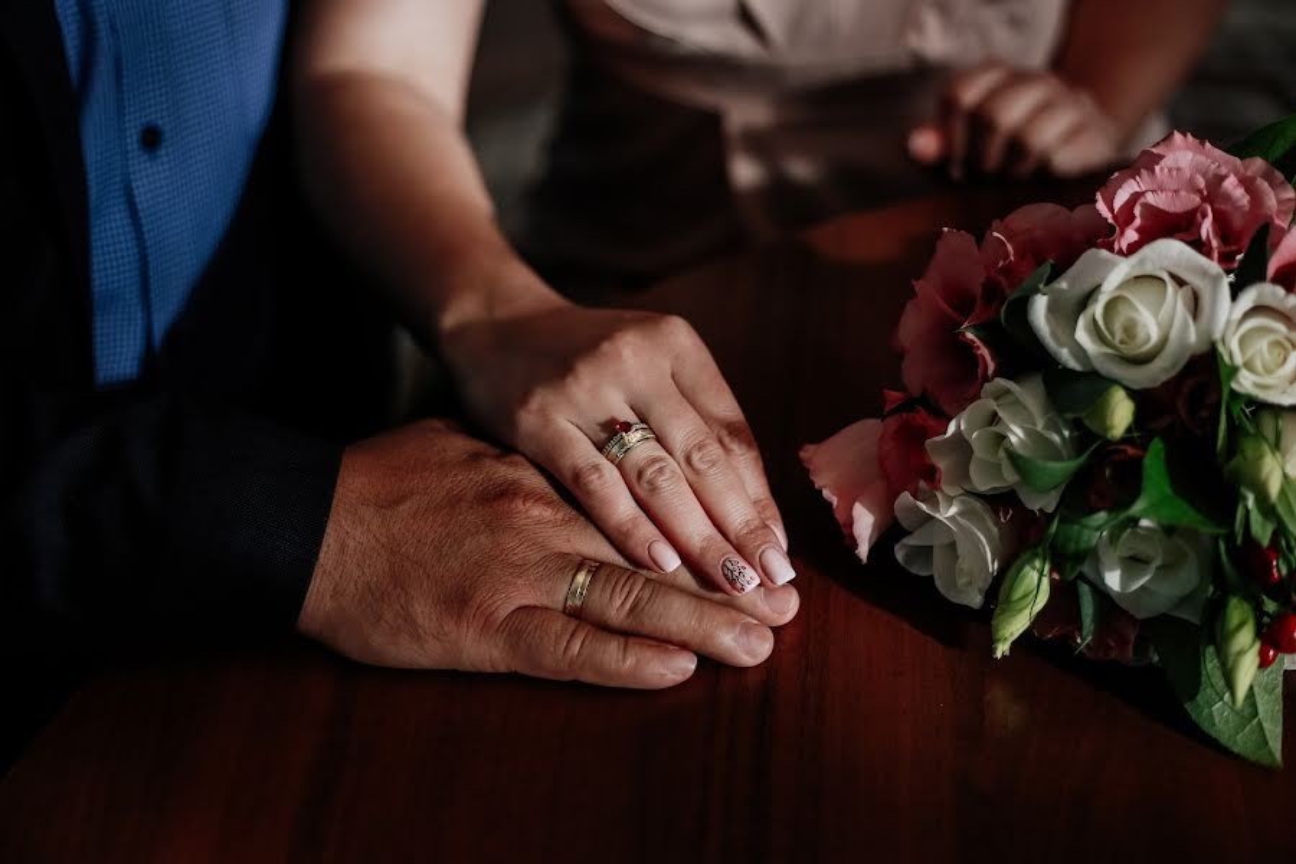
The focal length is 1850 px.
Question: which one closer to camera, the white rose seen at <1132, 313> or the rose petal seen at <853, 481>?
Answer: The white rose.

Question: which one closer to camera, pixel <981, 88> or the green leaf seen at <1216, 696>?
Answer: The green leaf seen at <1216, 696>.

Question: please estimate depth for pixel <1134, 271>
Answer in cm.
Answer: 60.3 cm.

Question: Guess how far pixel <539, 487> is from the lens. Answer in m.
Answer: 0.748 m.

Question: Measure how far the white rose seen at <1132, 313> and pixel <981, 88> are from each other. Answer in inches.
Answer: 16.3 in.

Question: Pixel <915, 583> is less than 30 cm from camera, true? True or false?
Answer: False.

